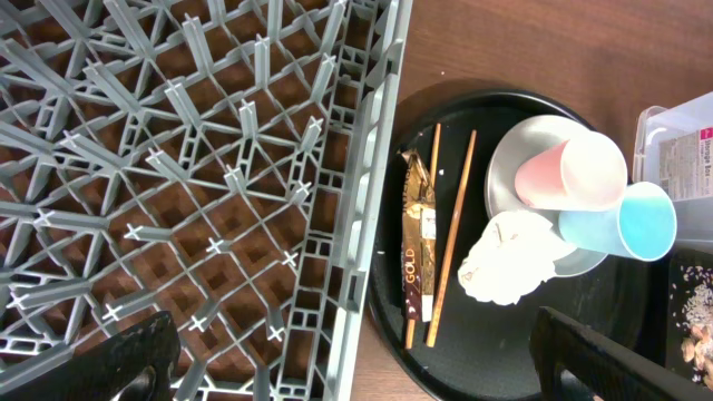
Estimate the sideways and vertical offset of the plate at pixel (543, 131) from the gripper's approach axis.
To line the gripper up with the plate at pixel (543, 131) in its own frame, it should move 21.6 cm right and 4.0 cm down.

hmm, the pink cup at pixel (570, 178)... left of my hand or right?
Right.

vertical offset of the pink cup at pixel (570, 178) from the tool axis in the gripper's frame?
The gripper's vertical error to the pink cup at pixel (570, 178), expressed in its own frame, is 5.7 cm down.

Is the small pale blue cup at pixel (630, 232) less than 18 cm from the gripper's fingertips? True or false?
false

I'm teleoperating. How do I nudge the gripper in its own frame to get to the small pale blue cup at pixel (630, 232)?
Move the gripper 27.6 cm right, 11.6 cm down and 24.2 cm forward.

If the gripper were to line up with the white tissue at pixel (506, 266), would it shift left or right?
Looks like right.

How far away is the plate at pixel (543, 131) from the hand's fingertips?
Looks like 40.6 cm.

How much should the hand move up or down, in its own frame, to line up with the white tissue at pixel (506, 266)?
In the tool frame, the vertical correction needed to align with the white tissue at pixel (506, 266) is 14.0 cm down.

